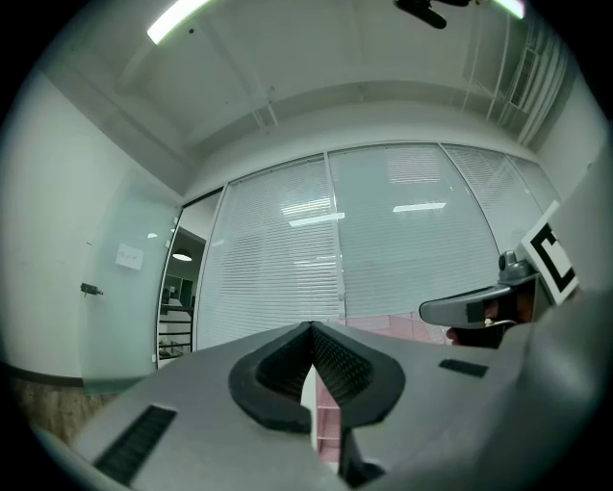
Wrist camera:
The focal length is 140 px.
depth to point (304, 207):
102.6 centimetres
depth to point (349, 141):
116.2 centimetres
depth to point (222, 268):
103.4 centimetres
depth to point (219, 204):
132.2 centimetres
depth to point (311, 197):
104.4 centimetres
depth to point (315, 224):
94.4 centimetres
